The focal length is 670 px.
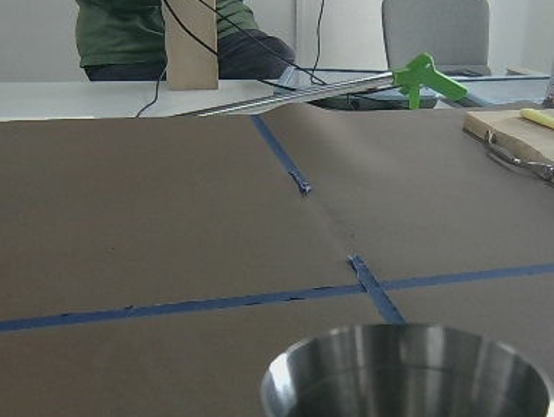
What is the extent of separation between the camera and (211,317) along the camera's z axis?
0.354m

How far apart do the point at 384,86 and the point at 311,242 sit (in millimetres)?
679

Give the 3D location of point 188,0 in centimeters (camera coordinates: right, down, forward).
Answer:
(-15.6, -37.1, 125.7)

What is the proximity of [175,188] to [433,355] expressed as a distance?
366 mm

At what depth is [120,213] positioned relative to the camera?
48.6cm

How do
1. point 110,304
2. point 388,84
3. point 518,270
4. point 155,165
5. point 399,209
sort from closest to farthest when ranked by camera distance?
point 110,304, point 518,270, point 399,209, point 155,165, point 388,84

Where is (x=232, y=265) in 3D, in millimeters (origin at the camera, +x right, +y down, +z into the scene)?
(-27, 35, 411)

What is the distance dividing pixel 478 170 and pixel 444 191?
69 mm

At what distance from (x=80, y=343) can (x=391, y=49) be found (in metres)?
2.024

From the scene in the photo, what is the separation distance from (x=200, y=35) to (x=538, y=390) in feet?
3.886

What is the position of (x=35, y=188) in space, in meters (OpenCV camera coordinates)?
(-0.181, -0.014, 0.530)

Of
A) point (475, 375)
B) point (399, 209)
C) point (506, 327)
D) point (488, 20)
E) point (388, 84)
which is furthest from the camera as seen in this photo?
point (488, 20)

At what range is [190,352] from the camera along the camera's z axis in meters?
0.326

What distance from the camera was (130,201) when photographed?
1.661ft

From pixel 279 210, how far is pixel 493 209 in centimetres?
16.2

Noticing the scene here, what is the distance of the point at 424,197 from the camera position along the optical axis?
1.707 feet

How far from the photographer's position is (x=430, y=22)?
224.3cm

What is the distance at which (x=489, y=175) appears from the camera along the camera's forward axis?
570 mm

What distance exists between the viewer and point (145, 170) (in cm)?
57.1

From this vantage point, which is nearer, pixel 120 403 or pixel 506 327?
pixel 120 403

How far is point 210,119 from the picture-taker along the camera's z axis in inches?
28.63

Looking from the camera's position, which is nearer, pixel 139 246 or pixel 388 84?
pixel 139 246
